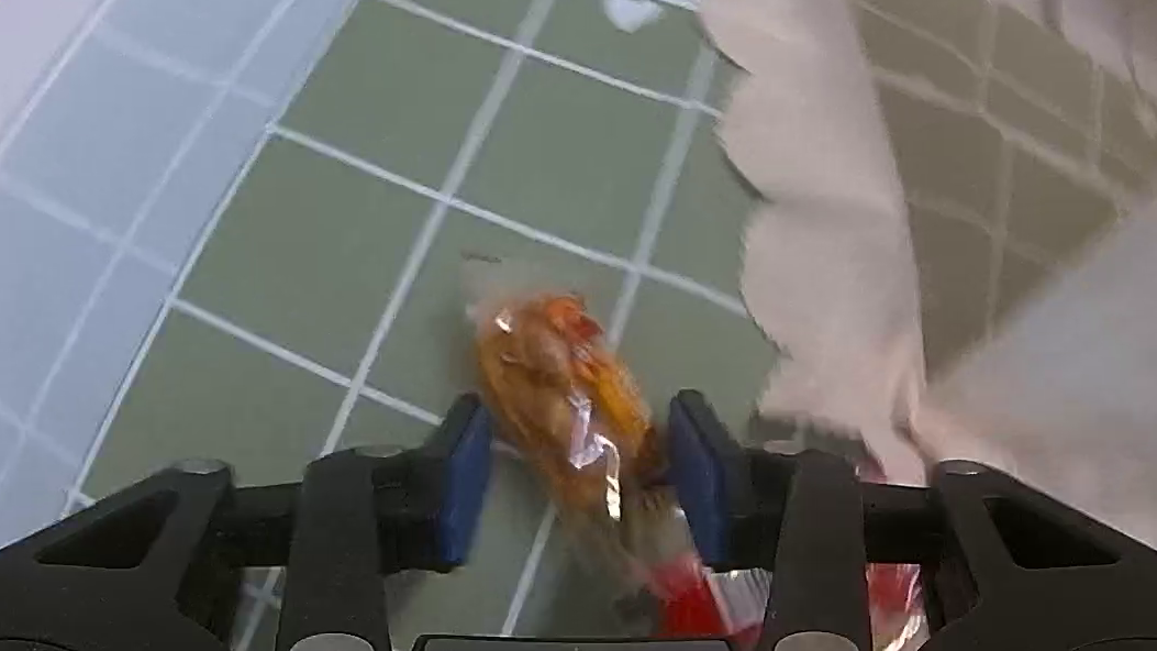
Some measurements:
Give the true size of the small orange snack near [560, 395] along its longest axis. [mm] 46 mm.
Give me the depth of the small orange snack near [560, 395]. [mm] 154 mm.
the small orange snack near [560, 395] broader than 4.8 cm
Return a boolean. False
